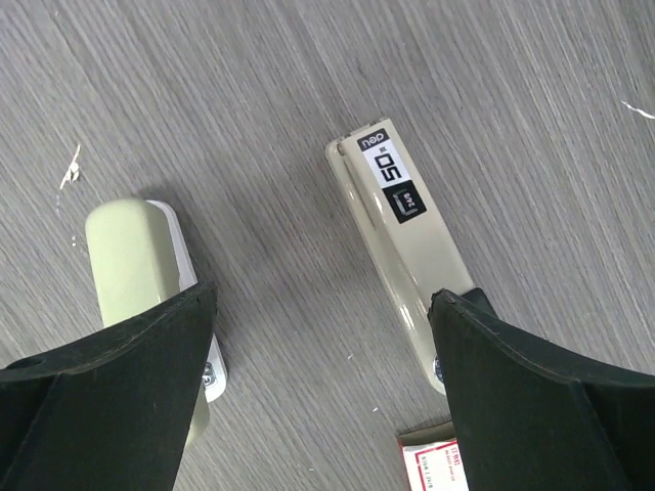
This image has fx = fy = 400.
Next, the distance between point (554, 358) and point (438, 298). I need it in centimetres. Round it. Answer: 6
Check: point (214, 264) nearer than 40 cm to camera? Yes or no? Answer: yes
In this picture, how far from the camera is point (300, 122) in centimetres? Round it. Answer: 20
For point (438, 298) and point (587, 37), which is farther from the camera? Answer: point (587, 37)
Estimate depth: point (554, 358). I need it in centimetres. Round it. Answer: 8
depth of point (538, 249)
I need it in centimetres. Round it. Answer: 22
At what distance from the camera does point (225, 131) appear in centimetres? Round it. Answer: 19
How far would I have to move to get from point (587, 37) to point (214, 264) in a straight line in centimetres? Round it. Answer: 22
